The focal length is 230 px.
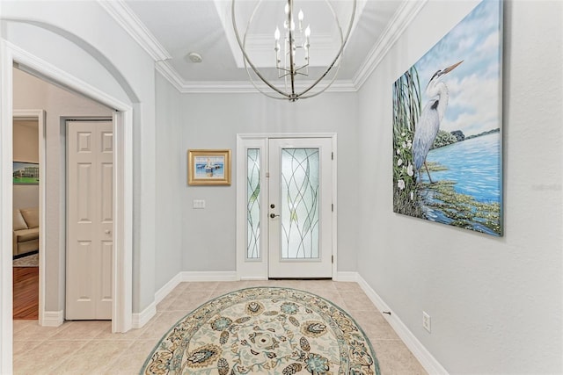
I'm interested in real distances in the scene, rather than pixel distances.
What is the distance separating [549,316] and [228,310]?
2.34 metres

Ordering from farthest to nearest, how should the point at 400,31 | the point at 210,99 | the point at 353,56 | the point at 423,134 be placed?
1. the point at 210,99
2. the point at 353,56
3. the point at 400,31
4. the point at 423,134

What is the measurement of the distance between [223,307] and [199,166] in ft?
5.97

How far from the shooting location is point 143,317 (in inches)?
87.4

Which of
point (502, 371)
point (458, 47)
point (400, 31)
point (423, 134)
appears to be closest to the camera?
point (502, 371)

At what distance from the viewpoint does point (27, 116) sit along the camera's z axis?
84.4 inches

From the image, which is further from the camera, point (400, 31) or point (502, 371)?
point (400, 31)

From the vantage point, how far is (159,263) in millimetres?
2734

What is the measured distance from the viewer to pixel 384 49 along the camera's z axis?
2.28 m

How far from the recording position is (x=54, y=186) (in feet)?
7.13

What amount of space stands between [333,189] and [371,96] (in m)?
1.24

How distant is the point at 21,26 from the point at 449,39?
245 centimetres

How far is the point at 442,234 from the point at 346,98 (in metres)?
2.27

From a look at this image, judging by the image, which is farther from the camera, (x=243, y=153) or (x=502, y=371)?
(x=243, y=153)

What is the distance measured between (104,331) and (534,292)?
3.02 metres

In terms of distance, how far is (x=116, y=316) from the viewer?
82.4 inches

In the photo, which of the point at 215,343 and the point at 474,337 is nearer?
the point at 474,337

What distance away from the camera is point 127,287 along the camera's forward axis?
2.12 m

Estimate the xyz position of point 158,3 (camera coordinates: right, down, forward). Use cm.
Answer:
(-98, -148, 186)

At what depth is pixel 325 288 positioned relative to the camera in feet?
9.73

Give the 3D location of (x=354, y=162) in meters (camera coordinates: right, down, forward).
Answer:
(1.01, -0.35, 3.19)

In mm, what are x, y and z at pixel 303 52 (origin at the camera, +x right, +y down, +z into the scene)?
(260, -1635, 2801)

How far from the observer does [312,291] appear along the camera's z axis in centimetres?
289
